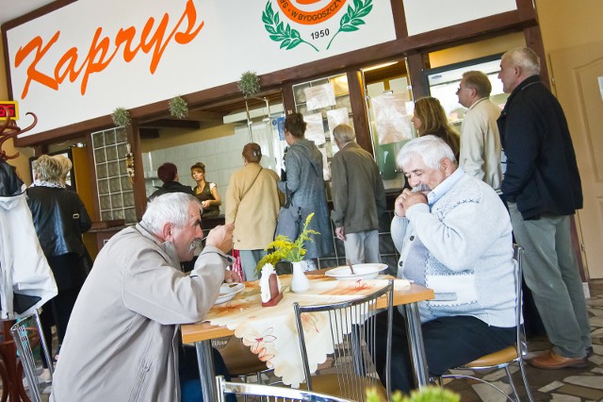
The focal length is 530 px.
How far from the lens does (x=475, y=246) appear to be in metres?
2.09

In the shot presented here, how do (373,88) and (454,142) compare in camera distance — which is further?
(373,88)

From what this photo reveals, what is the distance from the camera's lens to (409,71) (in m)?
5.24

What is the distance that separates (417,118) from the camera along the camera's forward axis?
388cm

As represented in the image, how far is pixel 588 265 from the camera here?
5363 millimetres

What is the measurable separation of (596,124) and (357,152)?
2.57 m

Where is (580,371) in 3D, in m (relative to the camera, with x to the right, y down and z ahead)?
(1.59, 0.97, 3.01)

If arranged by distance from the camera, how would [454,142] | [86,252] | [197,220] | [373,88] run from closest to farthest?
[197,220] < [454,142] < [86,252] < [373,88]

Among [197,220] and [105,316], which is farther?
[197,220]

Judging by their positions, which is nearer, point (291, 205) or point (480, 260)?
point (480, 260)

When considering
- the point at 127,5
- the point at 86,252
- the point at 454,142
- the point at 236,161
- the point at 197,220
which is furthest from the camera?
the point at 236,161

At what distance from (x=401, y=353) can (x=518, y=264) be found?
61 centimetres

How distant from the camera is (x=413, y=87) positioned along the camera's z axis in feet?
16.9

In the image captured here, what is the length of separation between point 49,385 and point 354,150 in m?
3.07

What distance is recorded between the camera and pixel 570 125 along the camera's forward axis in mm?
5418

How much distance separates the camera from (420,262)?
2.31m

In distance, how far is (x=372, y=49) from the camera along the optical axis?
529 centimetres

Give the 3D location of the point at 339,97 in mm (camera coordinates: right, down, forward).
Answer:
(402, -1086, 5590)

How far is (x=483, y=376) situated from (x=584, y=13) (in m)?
4.04

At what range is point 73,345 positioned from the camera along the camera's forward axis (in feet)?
6.26

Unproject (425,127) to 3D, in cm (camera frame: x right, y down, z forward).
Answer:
(90, -53, 385)

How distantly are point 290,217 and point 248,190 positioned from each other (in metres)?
0.58

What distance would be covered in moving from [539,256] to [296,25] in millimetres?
3691
